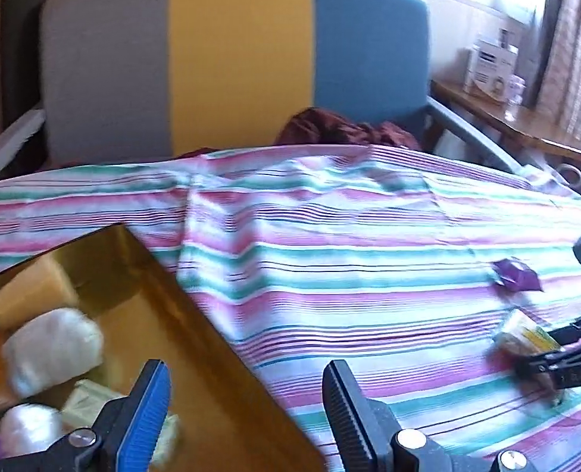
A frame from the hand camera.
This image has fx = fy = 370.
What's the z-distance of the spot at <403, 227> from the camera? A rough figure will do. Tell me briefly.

45 cm.

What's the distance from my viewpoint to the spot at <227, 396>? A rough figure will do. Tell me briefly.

I'd say 24 cm.

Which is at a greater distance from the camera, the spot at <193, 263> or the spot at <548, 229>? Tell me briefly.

The spot at <548, 229>.

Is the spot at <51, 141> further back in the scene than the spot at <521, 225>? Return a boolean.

True

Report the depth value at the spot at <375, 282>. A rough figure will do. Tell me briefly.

Around 36 cm.

